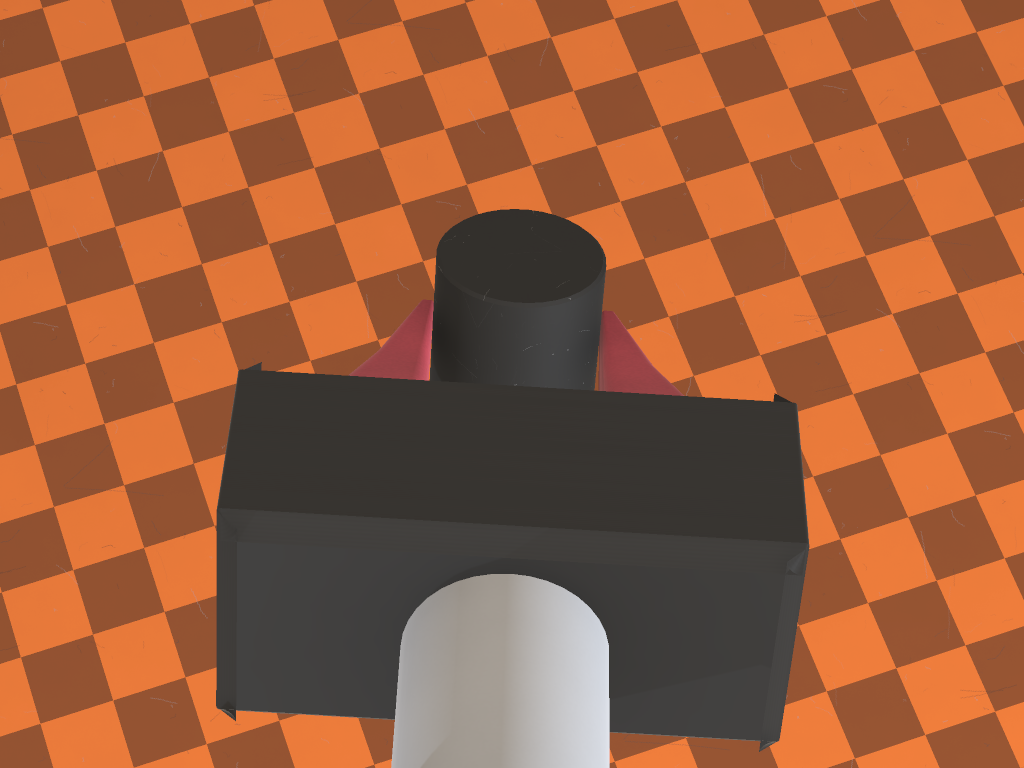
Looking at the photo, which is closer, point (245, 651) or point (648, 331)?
point (245, 651)

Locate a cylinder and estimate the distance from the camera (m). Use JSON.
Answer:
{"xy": [517, 302], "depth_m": 0.731}

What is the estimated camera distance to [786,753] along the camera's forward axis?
5.644 ft

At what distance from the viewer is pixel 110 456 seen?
180.7cm

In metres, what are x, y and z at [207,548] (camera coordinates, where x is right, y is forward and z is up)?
(-0.178, 1.779, -0.096)

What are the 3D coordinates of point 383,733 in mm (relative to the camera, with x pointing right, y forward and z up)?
(-73, 1727, -198)

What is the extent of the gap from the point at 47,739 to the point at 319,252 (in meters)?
0.348

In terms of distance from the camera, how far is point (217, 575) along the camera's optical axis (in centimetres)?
66.0

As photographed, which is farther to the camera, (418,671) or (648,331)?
(648,331)

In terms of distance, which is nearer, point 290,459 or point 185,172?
point 290,459

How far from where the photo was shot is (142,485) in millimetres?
1798

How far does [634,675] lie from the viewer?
668 millimetres

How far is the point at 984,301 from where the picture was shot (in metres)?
1.852

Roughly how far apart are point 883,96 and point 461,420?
4.200 ft

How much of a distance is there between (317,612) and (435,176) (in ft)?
4.093

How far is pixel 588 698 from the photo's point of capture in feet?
2.066

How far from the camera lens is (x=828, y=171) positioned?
1895 millimetres

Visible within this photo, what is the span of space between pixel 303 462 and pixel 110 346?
3.920ft
